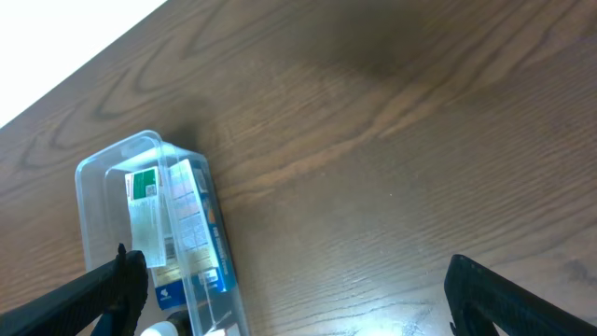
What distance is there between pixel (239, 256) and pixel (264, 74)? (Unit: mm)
237 mm

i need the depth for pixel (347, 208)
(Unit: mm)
344 mm

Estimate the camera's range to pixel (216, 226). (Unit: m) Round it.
0.38 m

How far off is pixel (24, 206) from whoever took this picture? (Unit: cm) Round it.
53 cm

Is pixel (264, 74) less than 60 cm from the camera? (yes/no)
yes

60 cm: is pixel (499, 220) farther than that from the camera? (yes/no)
no

